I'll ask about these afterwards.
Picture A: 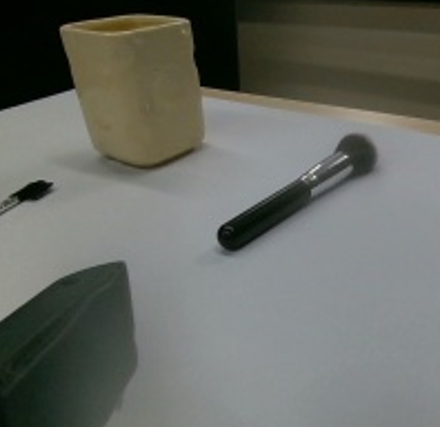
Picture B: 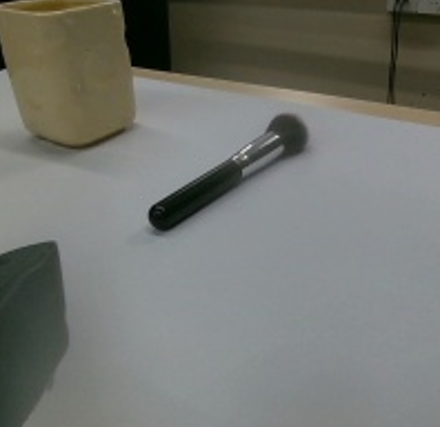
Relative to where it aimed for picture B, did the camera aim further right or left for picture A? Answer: left
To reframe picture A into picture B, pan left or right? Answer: right
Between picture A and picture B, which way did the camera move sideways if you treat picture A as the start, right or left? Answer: right
